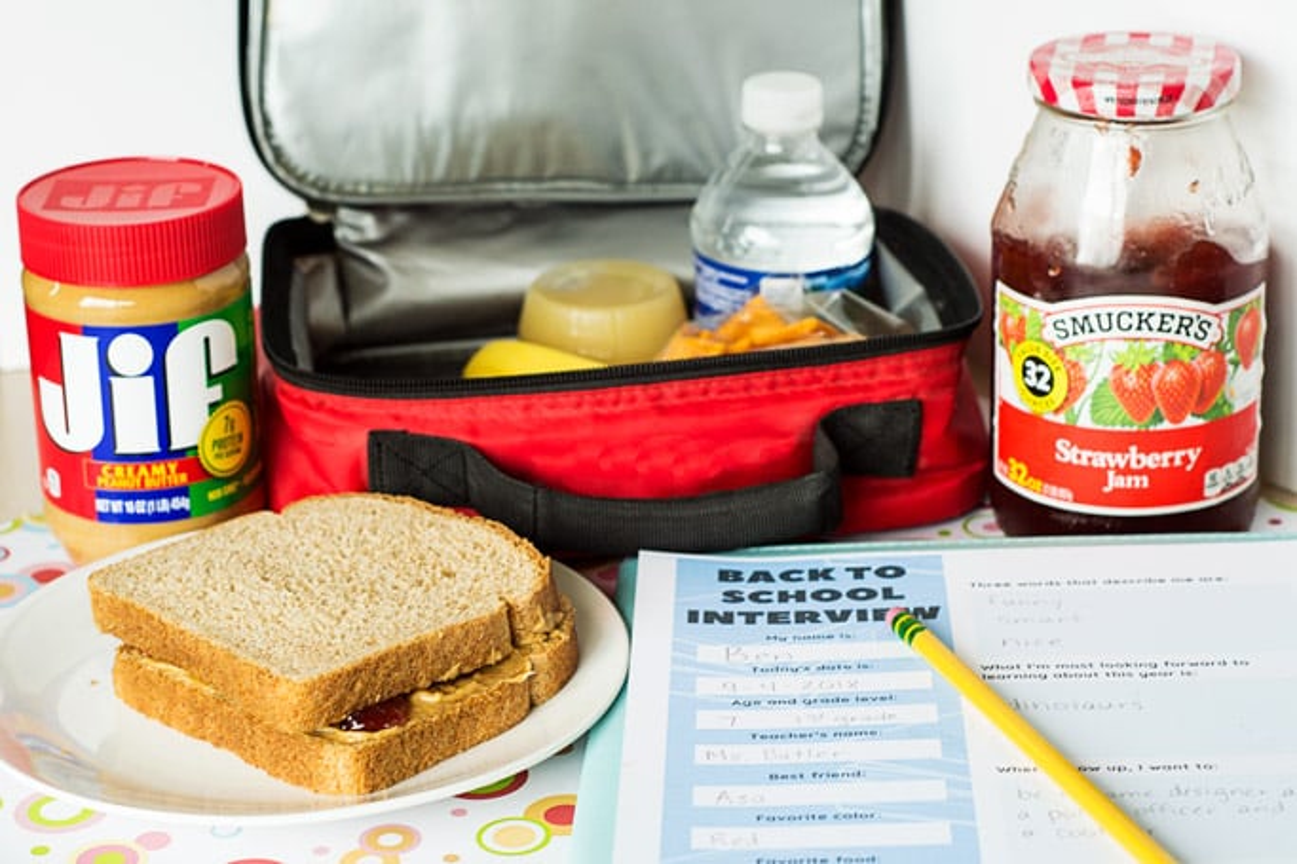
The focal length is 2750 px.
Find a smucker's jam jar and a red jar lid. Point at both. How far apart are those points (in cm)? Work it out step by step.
Smucker's jam jar: pixel (1128, 295), depth ≈ 87.5 cm
Red jar lid: pixel (131, 223), depth ≈ 88.0 cm
Offset in the image plane ≈ 31.9 cm
Depth offset = 88.0 − 87.5 = 0.5 cm
Total distance = √(offset in the image plane² + depth offset²) = √(31.9² + 0.5²) = 31.9 cm
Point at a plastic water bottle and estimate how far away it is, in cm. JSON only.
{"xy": [779, 207], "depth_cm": 103.1}
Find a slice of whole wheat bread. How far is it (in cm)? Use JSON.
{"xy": [329, 604], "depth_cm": 83.2}
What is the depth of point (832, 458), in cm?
90.9
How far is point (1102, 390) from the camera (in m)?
0.880
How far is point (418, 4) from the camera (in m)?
1.034
